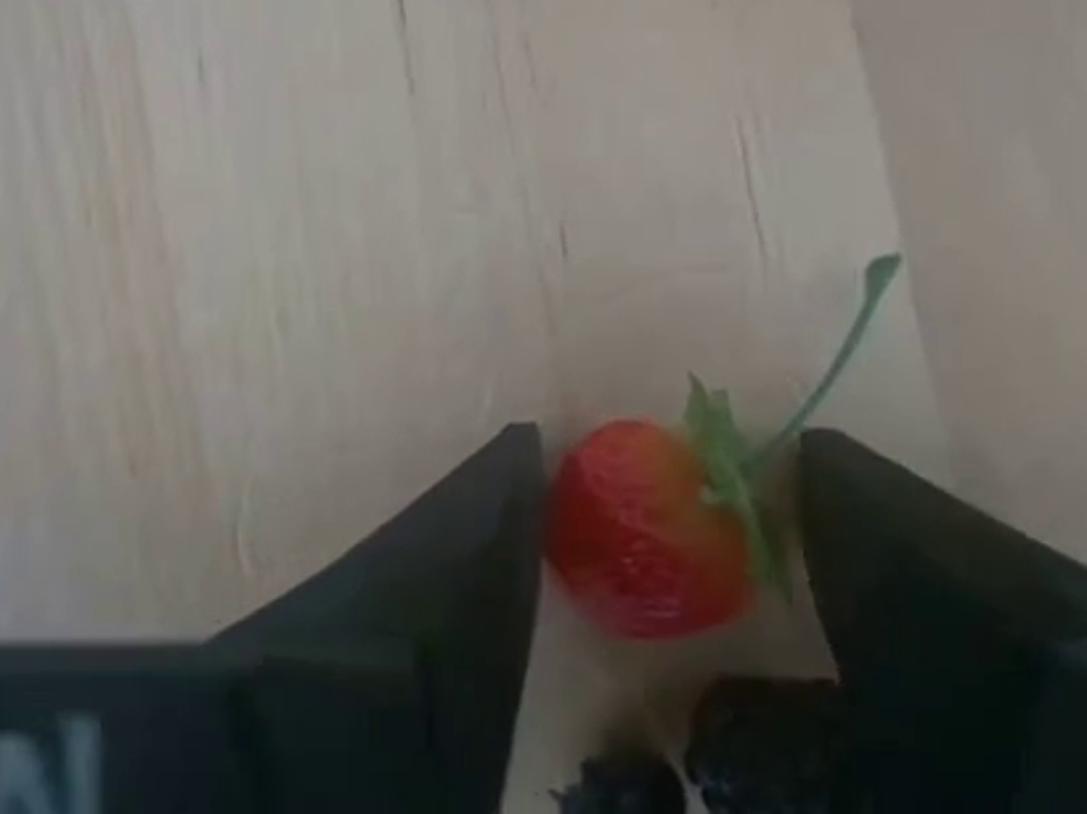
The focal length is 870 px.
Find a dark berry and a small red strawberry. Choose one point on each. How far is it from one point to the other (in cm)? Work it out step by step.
Dark berry: pixel (770, 759), depth ~ 9.3 cm
Small red strawberry: pixel (664, 552), depth ~ 9.2 cm
Gap in the image plane ~ 2.5 cm
Depth gap = 9.3 - 9.2 = 0.1 cm
Distance = sqrt(gap in the image plane**2 + depth gap**2) = sqrt(2.5**2 + 0.1**2) = 2.5 cm
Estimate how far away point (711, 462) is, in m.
0.096
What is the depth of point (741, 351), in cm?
10.3
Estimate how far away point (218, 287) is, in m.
0.106
